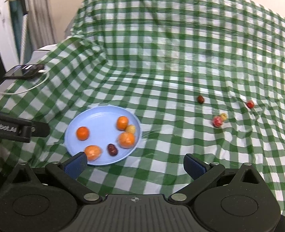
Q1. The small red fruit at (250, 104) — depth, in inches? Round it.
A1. 18 inches.

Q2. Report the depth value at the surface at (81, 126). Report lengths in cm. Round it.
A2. 40 centimetres.

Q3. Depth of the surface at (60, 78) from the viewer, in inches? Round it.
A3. 17 inches.

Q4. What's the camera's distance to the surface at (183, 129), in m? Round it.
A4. 0.41 metres.

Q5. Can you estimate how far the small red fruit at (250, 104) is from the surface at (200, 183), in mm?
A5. 563 millimetres.

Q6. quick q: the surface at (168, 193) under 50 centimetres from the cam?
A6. Yes.

